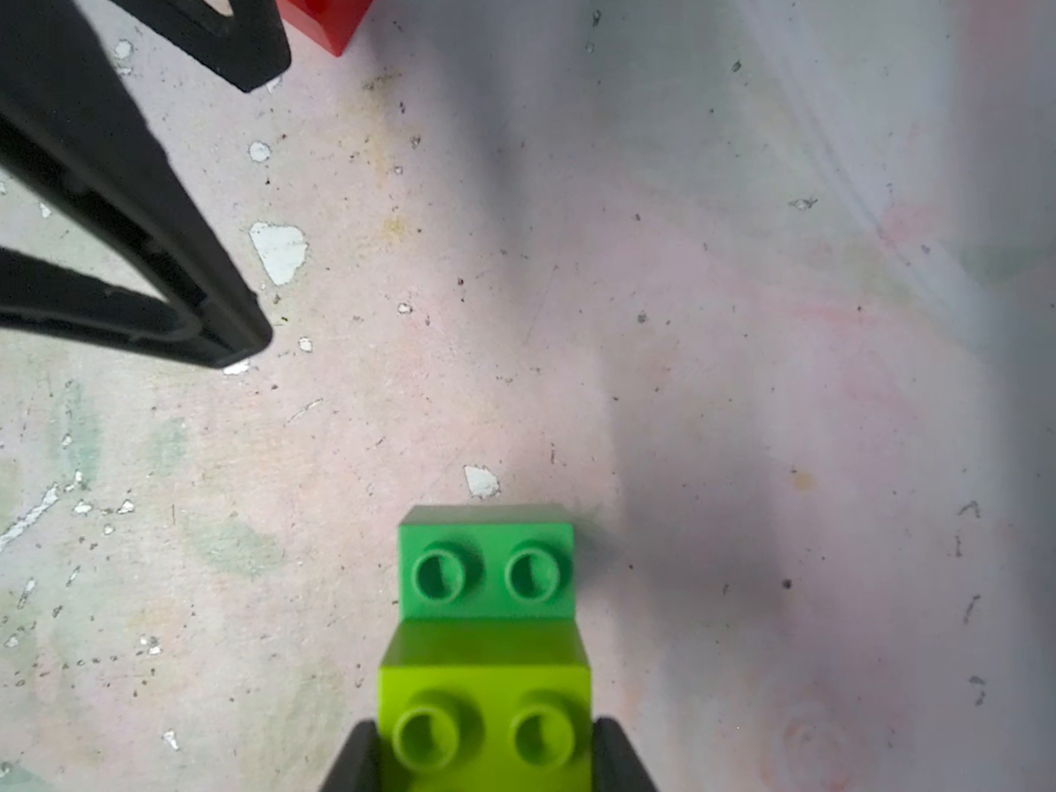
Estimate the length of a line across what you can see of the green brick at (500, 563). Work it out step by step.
Actual size ≈ 3.0 cm
Opposite edges: (400, 563), (572, 563)
Size in the image = 572 − 400 = 172 px
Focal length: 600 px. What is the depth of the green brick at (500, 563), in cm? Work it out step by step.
Distance from the camera = focal length × actual size / size in the image = 600 × 3.0 / 172 = 10.5 cm
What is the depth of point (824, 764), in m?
0.204
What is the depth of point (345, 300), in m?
0.206
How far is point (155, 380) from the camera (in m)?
0.209
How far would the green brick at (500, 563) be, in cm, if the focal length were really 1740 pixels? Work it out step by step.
Distance from the camera = focal length × actual size / size in the image = 1740 × 3.0 / 172 = 30.3 cm
